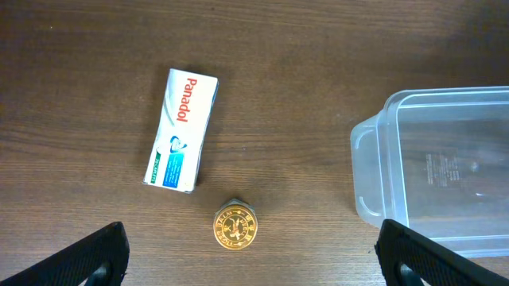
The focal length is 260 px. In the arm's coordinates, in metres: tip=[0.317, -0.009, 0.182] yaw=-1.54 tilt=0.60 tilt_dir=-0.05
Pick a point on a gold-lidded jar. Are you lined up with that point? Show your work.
Gold-lidded jar: at (235, 222)
Spot straight below the gripper: (244, 198)
Error right in the image ≈ -0.009 m
Error up in the image ≈ -0.018 m
Image right, in the arm's axes = (cos(yaw), sin(yaw)) = (cos(-1.54), sin(-1.54)) = (0.031, -1.000)
Image up, in the arm's axes = (-sin(yaw), cos(yaw)) = (1.000, 0.031)
Move = error right × image right + error up × image up = -0.009 × (0.031, -1.000) + (-0.018) × (1.000, 0.031) = (-0.018, 0.008) m
Target = tip + move = (0.317, -0.009) + (-0.018, 0.008) = (0.299, -0.001) m
Length of the move = √((-0.018)² + 0.008²) = 0.01970 m
Lined up (within 0.02 m)? 0.01970 < 0.02, so yes
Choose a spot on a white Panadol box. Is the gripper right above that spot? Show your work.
White Panadol box: at (192, 87)
Spot straight below the gripper: (244, 198)
Error right in the image ≈ -0.058 m
Error up in the image ≈ 0.114 m
Image right, in the arm's axes = (cos(yaw), sin(yaw)) = (cos(-1.54), sin(-1.54)) = (0.031, -1.000)
Image up, in the arm's axes = (-sin(yaw), cos(yaw)) = (1.000, 0.031)
Move = error right × image right + error up × image up = -0.058 × (0.031, -1.000) + 0.114 × (1.000, 0.031) = (0.112, 0.062) m
Target = tip + move = (0.317, -0.009) + (0.112, 0.062) = (0.429, 0.053) m
Length of the move = √(0.112² + 0.062²) = 0.128 m
Lined up (within 0.02 m)? 0.128 ≥ 0.02, so no
